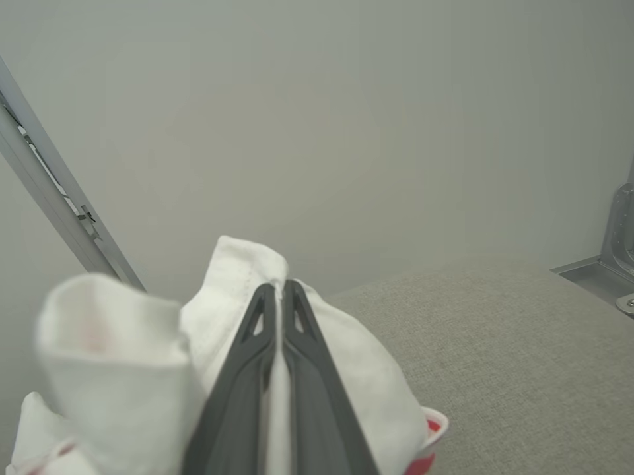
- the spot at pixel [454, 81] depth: 53cm
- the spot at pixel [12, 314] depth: 54cm
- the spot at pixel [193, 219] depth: 55cm
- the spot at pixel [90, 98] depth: 43cm
